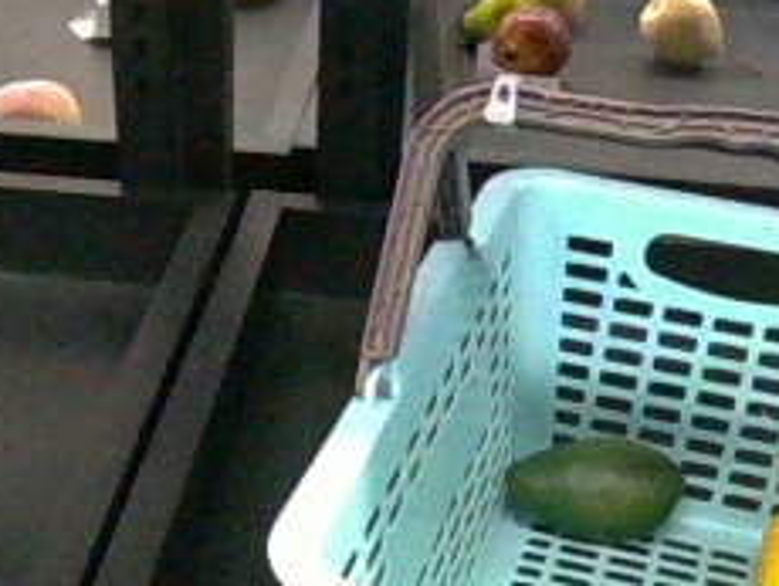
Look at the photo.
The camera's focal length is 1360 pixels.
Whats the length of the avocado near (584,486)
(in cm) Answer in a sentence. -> Based on the photo, the length of the avocado near (584,486) is estimated at 9.7 centimeters.
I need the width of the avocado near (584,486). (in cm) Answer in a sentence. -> The real-world width of the avocado near (584,486) is close to 5.6 centimeters.
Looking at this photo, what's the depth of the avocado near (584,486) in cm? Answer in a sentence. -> From where the picture was taken, the avocado near (584,486) is about 74.4 centimeters away.
